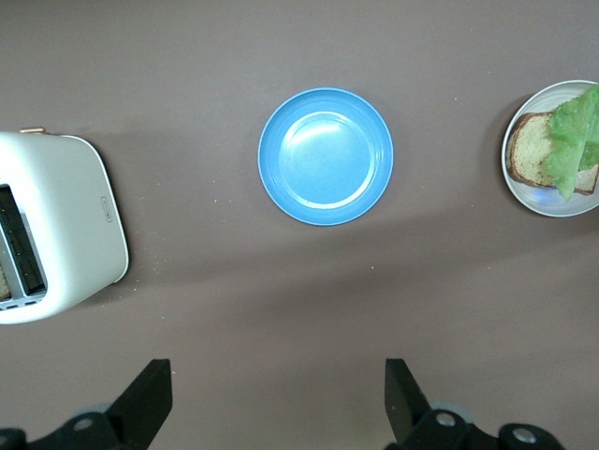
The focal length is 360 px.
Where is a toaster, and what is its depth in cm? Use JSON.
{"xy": [63, 243], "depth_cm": 42.2}
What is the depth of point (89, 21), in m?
0.52
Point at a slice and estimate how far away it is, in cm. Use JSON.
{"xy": [529, 144], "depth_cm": 53.6}
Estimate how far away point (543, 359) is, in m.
0.62
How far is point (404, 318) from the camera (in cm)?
60.5
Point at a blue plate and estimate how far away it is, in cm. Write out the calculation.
Pixel: (325, 150)
Edge pixels: (325, 88), (325, 225)
Size in the image = 225 − 88 = 137 px
Real size ≈ 20.0 cm
Depth = focal length × real size ÷ size in the image = 360 × 20.0 ÷ 137 = 52.6 cm
